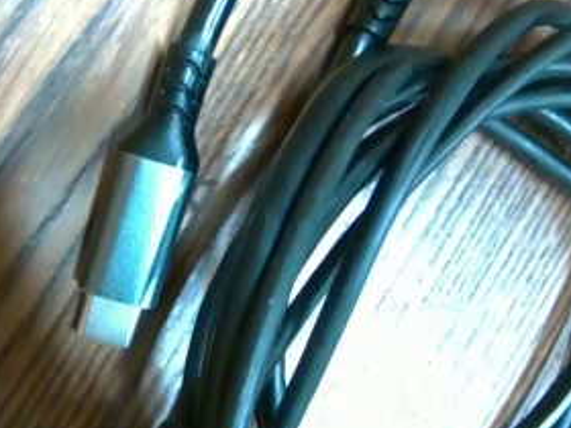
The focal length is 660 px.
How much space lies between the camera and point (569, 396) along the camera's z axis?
14.8 cm

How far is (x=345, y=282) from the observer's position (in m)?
0.094

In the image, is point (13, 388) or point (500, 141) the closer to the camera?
point (13, 388)

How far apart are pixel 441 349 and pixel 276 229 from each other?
61mm

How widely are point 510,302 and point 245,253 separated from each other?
75 millimetres

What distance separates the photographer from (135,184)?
8.7 cm

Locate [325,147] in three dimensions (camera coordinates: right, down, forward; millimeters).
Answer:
(5, -9, 91)

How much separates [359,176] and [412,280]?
0.037 m

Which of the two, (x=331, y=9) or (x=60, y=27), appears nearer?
(x=60, y=27)

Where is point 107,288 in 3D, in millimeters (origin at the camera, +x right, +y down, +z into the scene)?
(-24, 10, 88)

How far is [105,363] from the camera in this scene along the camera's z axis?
0.321ft

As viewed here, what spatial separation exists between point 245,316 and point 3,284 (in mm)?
34

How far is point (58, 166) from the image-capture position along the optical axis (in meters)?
0.089

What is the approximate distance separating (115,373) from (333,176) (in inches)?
1.76

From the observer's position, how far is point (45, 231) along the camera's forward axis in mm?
90

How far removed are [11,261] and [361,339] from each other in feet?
0.209

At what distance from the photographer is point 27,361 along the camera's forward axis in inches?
3.61

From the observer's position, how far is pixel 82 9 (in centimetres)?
8.7

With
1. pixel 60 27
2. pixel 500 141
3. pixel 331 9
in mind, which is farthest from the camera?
pixel 500 141

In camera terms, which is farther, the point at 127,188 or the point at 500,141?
the point at 500,141

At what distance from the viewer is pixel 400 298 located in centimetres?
12.5

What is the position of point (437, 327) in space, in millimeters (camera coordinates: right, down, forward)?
(29, 22, 131)

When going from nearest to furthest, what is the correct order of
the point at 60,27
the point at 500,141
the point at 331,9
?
the point at 60,27
the point at 331,9
the point at 500,141
